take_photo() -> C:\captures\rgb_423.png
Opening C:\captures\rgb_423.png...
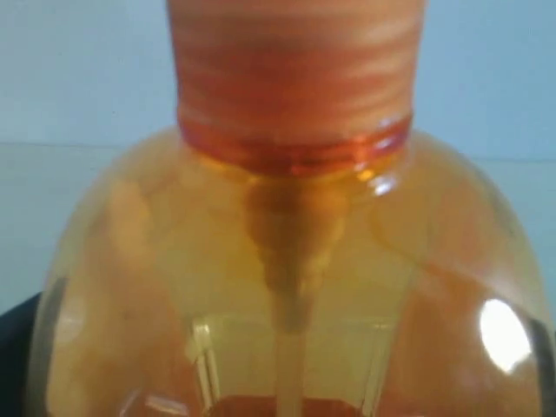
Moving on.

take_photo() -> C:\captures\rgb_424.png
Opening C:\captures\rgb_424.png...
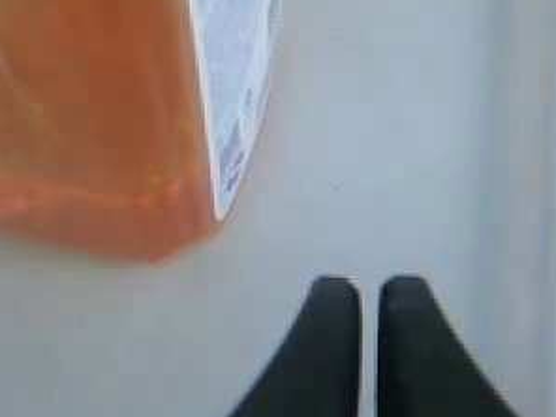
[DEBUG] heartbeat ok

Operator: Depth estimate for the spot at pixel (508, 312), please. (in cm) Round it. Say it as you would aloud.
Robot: twenty-four centimetres
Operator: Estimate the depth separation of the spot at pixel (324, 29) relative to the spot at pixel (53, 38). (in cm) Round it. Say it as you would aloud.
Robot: twelve centimetres
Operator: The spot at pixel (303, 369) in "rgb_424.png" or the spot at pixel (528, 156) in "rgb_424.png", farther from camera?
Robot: the spot at pixel (528, 156) in "rgb_424.png"
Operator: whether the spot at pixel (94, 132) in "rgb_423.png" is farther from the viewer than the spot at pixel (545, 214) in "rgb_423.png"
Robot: yes
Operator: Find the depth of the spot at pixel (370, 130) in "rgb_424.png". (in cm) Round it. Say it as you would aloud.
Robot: twenty-seven centimetres
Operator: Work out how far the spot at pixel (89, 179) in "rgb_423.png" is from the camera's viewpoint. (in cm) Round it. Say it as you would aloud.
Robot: forty-six centimetres
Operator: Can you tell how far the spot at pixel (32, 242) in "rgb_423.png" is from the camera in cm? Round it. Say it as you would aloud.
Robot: thirty-seven centimetres
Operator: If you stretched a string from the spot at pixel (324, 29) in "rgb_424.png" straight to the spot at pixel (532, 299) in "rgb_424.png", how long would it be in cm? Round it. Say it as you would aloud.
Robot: ten centimetres
